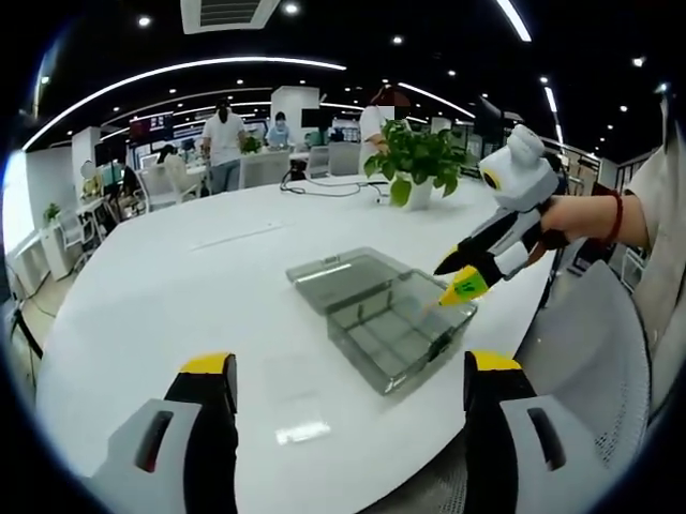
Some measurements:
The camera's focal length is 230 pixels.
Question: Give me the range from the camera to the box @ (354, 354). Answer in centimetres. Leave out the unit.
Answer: 22.1

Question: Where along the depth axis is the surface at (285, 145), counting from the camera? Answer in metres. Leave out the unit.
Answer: 3.507

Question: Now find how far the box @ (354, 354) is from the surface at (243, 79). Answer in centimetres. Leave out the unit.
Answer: 569.6

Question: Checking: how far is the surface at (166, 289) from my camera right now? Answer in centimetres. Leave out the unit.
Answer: 31.7

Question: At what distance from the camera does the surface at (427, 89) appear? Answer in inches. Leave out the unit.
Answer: 156.5

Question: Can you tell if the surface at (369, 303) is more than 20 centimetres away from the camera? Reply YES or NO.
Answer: YES

